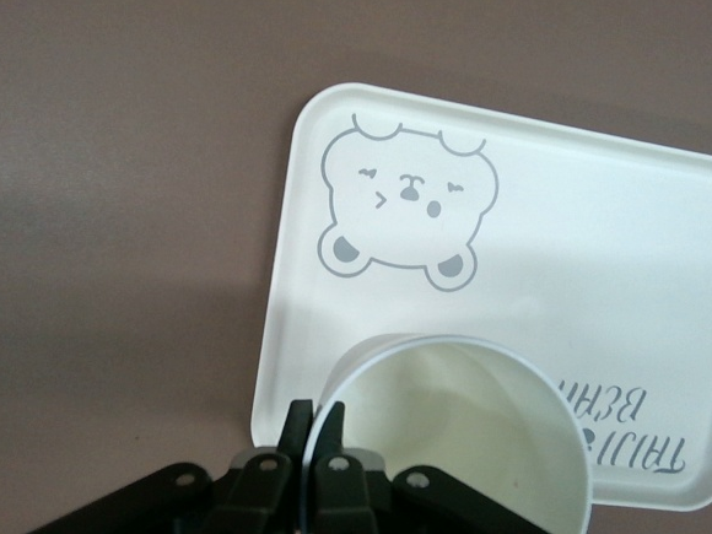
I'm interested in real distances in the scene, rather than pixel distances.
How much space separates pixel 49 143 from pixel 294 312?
0.513 feet

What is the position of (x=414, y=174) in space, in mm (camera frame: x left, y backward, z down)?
(-33, -270, -52)

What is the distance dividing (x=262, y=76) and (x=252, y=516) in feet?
0.740

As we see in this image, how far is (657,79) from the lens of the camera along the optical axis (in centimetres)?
28.9

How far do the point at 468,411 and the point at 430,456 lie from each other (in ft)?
0.092

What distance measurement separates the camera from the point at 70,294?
0.252 meters

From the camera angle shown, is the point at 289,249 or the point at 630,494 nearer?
the point at 289,249

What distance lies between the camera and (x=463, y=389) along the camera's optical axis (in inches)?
7.66

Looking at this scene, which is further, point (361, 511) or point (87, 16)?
point (87, 16)

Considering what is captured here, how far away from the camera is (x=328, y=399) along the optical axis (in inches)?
5.63

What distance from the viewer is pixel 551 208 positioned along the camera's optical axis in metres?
0.284

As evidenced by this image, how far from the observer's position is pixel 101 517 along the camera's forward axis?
9.6cm

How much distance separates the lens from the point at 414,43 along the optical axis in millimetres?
266

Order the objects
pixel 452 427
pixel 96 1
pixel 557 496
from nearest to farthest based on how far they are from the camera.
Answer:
pixel 557 496, pixel 452 427, pixel 96 1

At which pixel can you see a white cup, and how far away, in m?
[465, 431], 0.194 m

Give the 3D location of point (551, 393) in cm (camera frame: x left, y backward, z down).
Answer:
(-6.1, -15.0, 4.0)

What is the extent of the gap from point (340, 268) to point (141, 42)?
0.159 meters

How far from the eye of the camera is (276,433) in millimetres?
267
